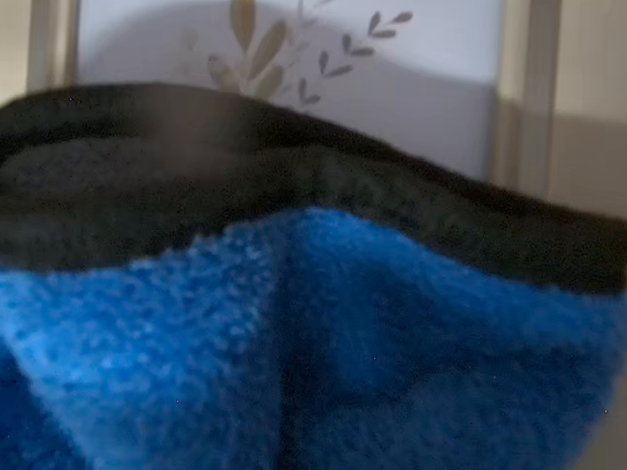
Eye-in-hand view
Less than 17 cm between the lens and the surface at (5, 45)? yes
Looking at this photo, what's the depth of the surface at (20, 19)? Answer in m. around 0.116 m
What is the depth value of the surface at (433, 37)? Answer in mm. around 113 mm
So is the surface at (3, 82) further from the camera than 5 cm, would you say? yes
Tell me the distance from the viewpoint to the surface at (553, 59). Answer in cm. around 11.3 cm
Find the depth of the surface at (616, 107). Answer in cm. around 11.3 cm
